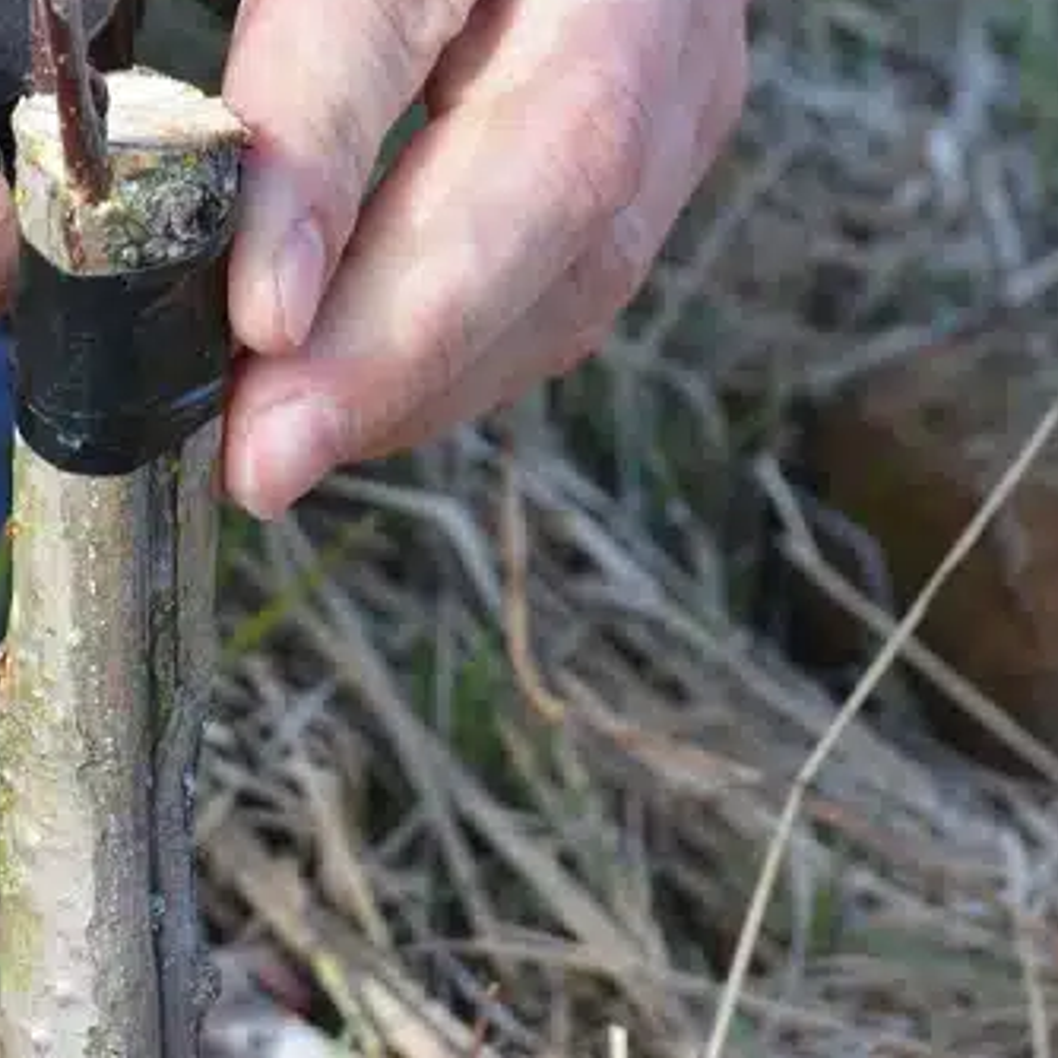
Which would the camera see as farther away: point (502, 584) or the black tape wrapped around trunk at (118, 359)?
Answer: Point (502, 584).
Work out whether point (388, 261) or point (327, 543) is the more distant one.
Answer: Point (327, 543).
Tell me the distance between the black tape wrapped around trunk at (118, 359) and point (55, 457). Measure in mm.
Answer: ~14 millimetres.
